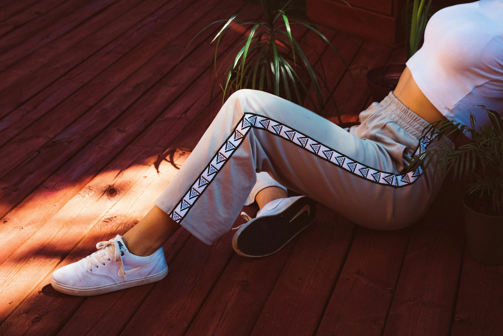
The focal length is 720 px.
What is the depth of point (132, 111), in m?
2.280
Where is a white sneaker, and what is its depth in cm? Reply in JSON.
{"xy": [109, 270], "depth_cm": 159.1}
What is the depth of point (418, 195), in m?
1.556
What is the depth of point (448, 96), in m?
1.503
